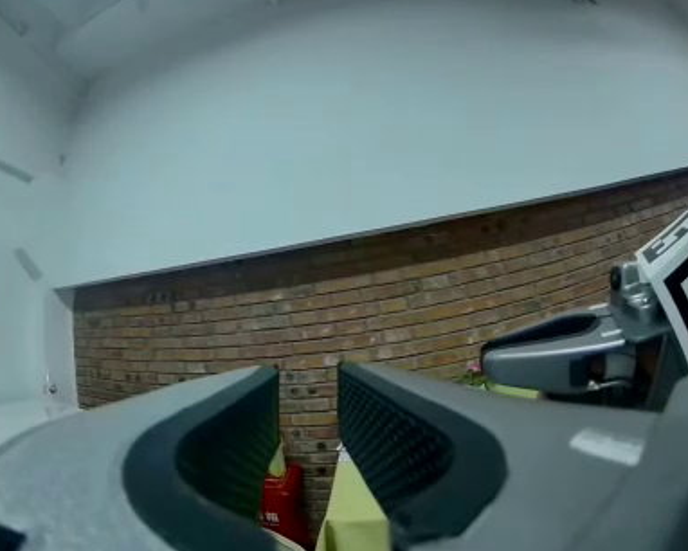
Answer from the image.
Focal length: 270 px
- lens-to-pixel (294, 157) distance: 103.2 centimetres
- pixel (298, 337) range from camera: 109.7 centimetres
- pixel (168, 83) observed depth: 114.7 centimetres
